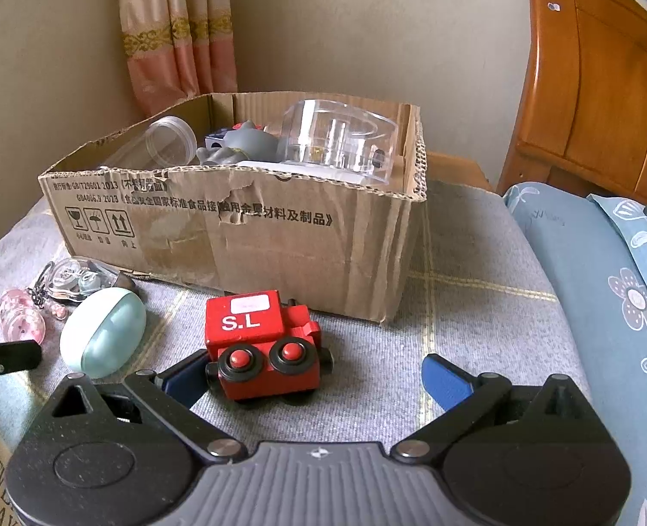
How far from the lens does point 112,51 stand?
0.477m

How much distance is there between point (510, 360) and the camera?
0.496 ft

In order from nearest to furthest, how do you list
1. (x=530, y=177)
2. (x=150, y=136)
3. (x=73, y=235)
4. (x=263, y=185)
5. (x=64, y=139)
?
(x=263, y=185)
(x=73, y=235)
(x=150, y=136)
(x=64, y=139)
(x=530, y=177)

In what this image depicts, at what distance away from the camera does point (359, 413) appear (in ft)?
0.432

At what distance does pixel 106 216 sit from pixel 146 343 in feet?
0.264

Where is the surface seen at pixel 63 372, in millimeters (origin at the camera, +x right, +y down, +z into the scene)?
(-148, 60, 130)

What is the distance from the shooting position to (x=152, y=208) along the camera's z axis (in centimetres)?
14.9

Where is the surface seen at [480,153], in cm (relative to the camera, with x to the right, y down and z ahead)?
(43.9, -31.1, 78.7)

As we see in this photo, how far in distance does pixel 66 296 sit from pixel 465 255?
0.942ft

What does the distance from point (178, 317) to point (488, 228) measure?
0.250 meters

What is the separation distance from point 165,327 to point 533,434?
17.6 centimetres

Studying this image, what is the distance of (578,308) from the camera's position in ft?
1.069

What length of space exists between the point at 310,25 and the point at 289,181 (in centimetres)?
82.3

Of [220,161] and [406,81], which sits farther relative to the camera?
[406,81]

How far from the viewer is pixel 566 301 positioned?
339 mm

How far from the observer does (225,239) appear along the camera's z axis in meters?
0.151

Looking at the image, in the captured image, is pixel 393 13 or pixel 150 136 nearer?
pixel 150 136

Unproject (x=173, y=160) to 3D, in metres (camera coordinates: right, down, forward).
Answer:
(-0.133, -0.094, 0.255)

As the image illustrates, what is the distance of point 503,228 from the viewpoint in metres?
0.256

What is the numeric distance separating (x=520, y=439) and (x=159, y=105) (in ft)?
2.598

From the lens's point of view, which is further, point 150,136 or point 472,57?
point 472,57

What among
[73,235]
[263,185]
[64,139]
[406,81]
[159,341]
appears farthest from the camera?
[406,81]

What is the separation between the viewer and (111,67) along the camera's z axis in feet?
1.626
